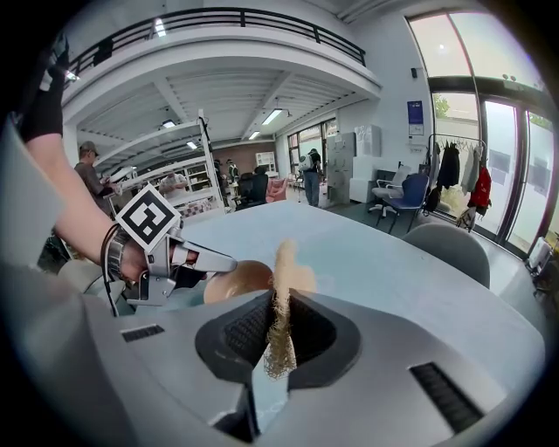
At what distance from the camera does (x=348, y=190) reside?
9.892 feet

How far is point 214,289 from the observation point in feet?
0.649

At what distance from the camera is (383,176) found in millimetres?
2299

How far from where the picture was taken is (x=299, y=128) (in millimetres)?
4591

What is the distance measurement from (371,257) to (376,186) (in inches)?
121.38

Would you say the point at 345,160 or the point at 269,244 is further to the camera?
the point at 345,160

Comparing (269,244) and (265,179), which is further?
(265,179)

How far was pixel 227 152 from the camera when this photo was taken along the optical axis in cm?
481.0

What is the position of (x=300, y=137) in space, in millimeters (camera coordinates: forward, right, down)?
(4967, 733, -3694)

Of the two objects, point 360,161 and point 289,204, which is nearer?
point 289,204

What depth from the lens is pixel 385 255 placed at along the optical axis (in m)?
0.264

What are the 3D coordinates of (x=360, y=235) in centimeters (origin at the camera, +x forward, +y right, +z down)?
(35.4, 22.8, 3.2)

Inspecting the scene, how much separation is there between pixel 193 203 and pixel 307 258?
2.466 meters

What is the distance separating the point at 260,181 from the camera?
223.0 cm

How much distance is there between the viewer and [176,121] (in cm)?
213.1

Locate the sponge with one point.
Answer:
[280, 300]

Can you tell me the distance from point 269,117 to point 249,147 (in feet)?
7.841

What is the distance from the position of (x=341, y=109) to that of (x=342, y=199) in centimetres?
256.1

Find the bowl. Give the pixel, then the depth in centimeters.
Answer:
(238, 278), 23.3 centimeters
